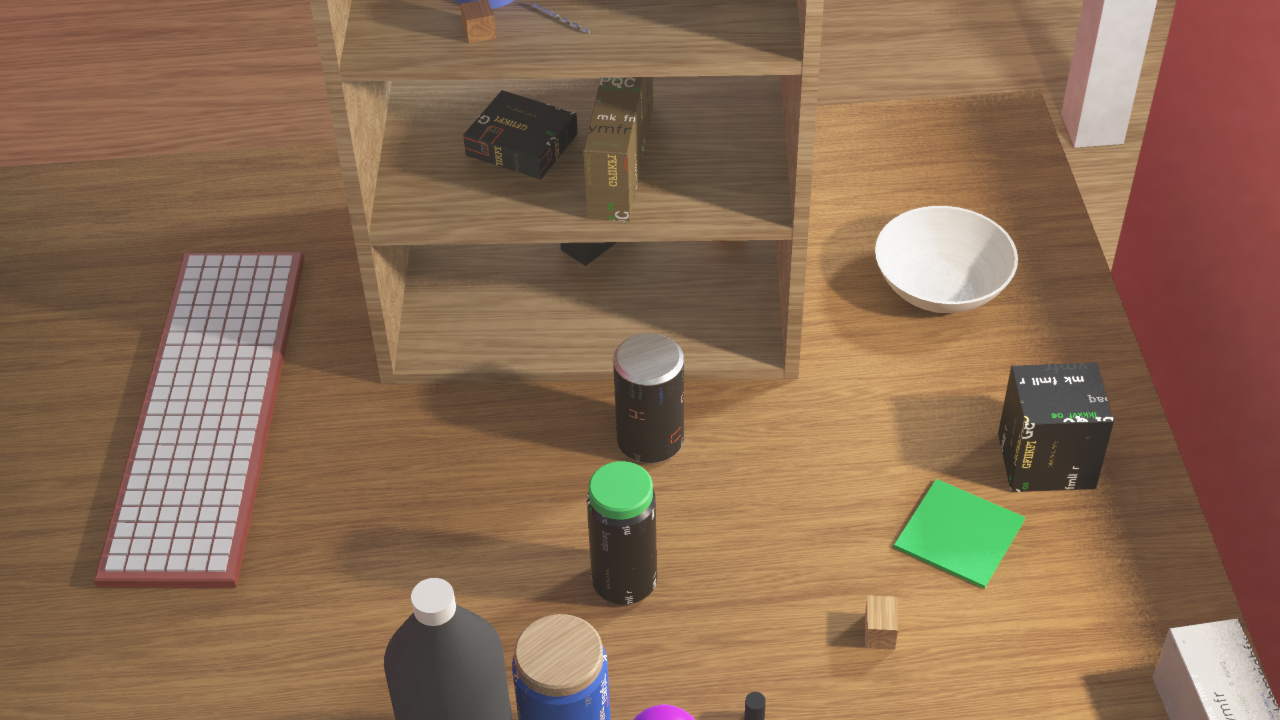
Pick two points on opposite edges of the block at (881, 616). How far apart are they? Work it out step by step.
Actual span ≈ 4.6 cm
Opposite edges: (881, 596), (881, 648)
Apparent span = 648 - 596 = 52 px
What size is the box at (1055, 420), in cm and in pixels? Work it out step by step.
Actual span ≈ 12.0 cm
Opposite edges: (1053, 364), (1058, 489)
Apparent span = √((1058 - 1053)² + (489 - 364)²) = 125 px
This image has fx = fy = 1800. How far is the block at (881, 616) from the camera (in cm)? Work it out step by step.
Depth = focal length × actual span / apparent span = 1800 × 4.6 / 52 = 159.2 cm
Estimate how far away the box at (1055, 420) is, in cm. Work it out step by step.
Depth = focal length × actual span / apparent span = 1800 × 12.0 / 125 = 172.8 cm
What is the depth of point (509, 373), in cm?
181.4
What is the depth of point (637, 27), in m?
1.56
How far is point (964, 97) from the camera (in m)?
2.12
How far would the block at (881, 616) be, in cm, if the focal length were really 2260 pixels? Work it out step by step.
Depth = focal length × actual span / apparent span = 2260 × 4.6 / 52 = 199.9 cm
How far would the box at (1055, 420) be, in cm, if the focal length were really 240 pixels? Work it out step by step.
Depth = focal length × actual span / apparent span = 240 × 12.0 / 125 = 23.0 cm
